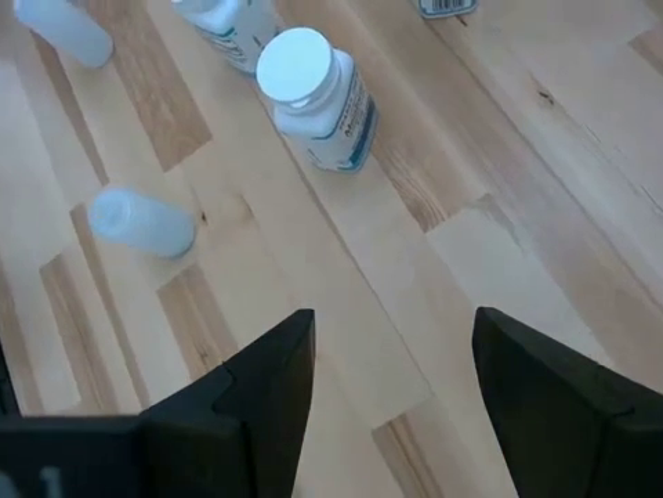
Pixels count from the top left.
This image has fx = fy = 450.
z offset the small bottle at pixel (142,220) from the big white bottle at pixel (314,90) ... 6.4 centimetres
estimated 3D distance, the surface at (20,336) to the small bottle at pixel (142,220) ... 17.2 centimetres
line length the big white bottle at pixel (314,90) to the surface at (246,107) ... 12.8 centimetres
lens-to-surface at (580,343) distance ... 22.7 centimetres
